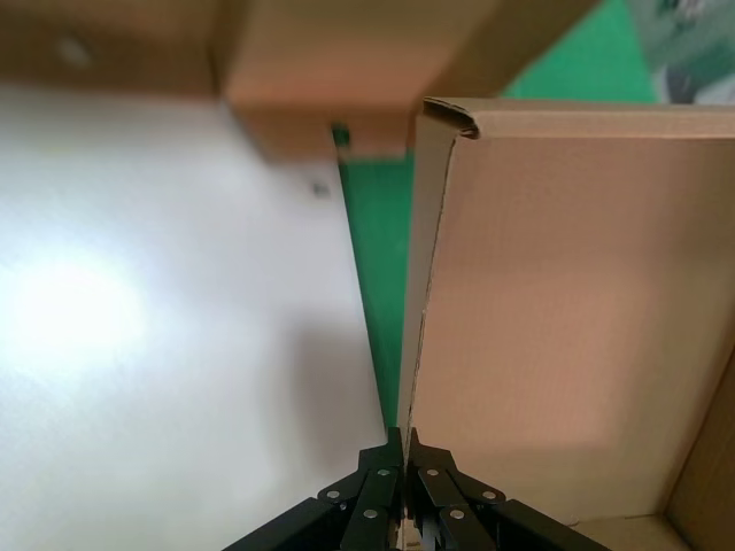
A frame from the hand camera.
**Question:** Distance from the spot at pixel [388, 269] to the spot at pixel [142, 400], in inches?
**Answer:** 7.8

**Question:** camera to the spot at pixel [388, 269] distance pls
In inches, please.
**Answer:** 14.4

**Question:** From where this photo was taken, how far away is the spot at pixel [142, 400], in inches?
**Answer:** 10.1

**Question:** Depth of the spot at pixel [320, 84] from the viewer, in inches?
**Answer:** 13.8

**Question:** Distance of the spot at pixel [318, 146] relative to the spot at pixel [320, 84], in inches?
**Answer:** 1.9

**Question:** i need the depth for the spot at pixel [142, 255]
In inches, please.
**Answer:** 10.9

